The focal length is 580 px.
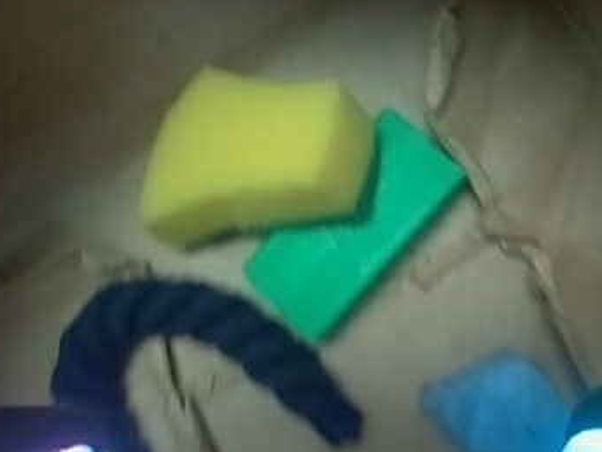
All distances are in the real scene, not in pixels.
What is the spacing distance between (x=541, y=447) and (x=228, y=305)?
3.42 inches

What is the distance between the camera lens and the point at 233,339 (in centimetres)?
15.5

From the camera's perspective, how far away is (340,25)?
0.561 feet

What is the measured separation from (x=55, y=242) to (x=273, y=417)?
0.084 m

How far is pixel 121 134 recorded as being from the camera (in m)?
0.174

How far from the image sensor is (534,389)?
139 millimetres

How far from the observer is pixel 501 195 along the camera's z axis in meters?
0.158

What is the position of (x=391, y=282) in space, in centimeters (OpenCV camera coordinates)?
(2.6, 1.6, 16.6)

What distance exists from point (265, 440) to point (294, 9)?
0.126m

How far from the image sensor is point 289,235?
0.156 m

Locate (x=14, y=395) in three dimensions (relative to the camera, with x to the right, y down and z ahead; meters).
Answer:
(-0.087, 0.051, 0.171)

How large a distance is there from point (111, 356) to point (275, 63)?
0.098 meters

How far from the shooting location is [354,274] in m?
0.152

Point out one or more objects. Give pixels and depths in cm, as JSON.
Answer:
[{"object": "green sponge", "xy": [356, 225], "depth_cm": 15.3}]

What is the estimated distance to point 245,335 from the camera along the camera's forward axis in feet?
0.507
